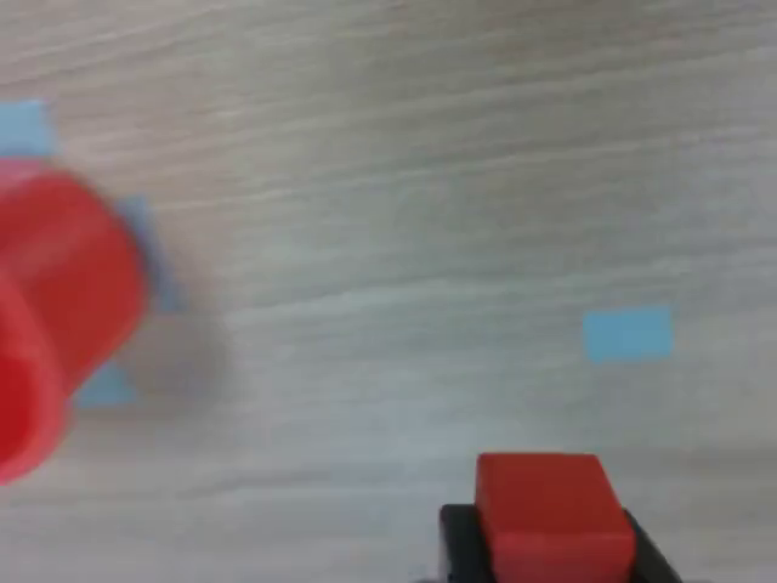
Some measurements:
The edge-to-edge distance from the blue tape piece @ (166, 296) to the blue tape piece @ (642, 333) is 14.0cm.
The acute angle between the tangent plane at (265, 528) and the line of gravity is 90°.
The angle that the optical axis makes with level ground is 63°.
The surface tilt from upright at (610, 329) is 89°.
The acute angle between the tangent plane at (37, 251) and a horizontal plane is 78°.
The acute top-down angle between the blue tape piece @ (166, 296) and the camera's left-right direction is 76°.
